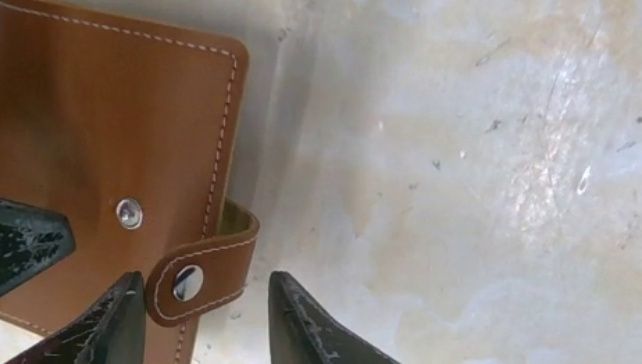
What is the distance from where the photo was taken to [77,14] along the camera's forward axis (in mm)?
148

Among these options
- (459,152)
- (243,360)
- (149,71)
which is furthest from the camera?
(243,360)

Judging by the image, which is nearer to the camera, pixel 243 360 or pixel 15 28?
pixel 15 28

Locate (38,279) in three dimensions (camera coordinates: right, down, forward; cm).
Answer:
(-8.7, 3.0, 17.2)

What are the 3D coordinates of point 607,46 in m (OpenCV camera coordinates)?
(0.068, -0.033, 0.159)

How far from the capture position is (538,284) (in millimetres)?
178

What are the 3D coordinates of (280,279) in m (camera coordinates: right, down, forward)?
(-0.009, 0.022, 0.133)

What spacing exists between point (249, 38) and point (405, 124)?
0.049 m

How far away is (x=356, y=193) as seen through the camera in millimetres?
176

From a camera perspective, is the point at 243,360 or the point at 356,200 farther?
the point at 243,360

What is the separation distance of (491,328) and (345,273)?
0.045 metres

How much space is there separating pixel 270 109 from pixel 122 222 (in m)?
0.052

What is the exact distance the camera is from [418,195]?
0.573ft

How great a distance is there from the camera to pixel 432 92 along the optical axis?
0.166 m

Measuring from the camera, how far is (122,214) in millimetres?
158

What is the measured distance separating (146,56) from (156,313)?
63 millimetres

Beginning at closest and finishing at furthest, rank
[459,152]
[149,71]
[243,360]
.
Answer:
[149,71]
[459,152]
[243,360]

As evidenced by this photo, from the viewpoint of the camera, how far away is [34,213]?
14.4 centimetres

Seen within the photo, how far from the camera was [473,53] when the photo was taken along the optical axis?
0.533ft

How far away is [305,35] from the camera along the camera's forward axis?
16.5cm

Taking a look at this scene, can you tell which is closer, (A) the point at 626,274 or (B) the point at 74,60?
(B) the point at 74,60

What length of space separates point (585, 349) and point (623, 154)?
2.23 inches

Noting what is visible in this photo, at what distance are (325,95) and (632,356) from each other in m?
0.112
